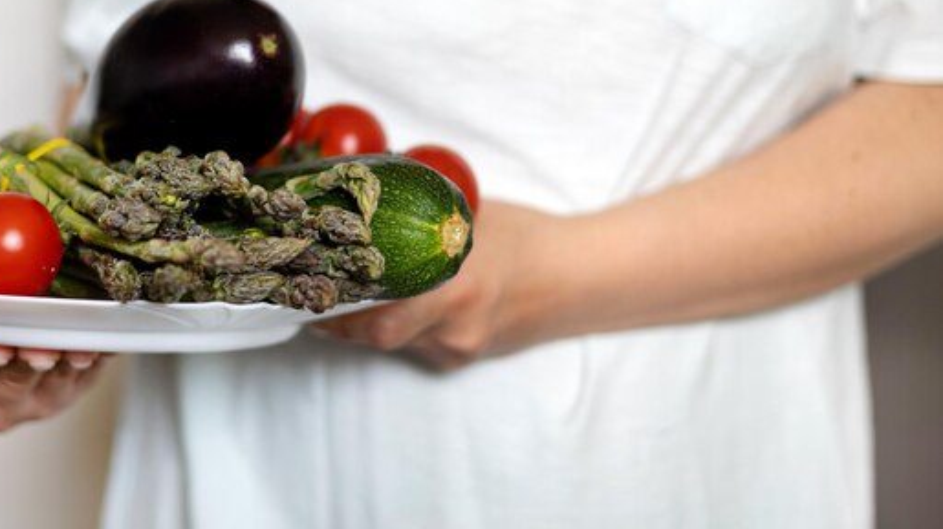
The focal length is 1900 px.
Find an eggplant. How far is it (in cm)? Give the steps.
Position in the image: (198, 77)
Edge pixels: (94, 103), (301, 53)
Size in pixels = √((301 - 94)² + (103 - 53)²) = 213 px
True size ≈ 9.8 cm
Depth = focal length × true size / size in pixels = 1900 × 9.8 / 213 = 87.4 cm
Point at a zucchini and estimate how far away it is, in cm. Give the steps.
Position in the image: (398, 216)
Edge pixels: (259, 169), (466, 255)
Size in pixels = √((466 - 259)² + (255 - 169)²) = 224 px
True size ≈ 9.3 cm
Depth = focal length × true size / size in pixels = 1900 × 9.3 / 224 = 78.9 cm
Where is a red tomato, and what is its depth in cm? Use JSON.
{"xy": [6, 246], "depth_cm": 79.0}
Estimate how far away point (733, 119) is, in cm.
107.5
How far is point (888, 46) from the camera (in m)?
1.061
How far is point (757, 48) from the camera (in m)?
1.054
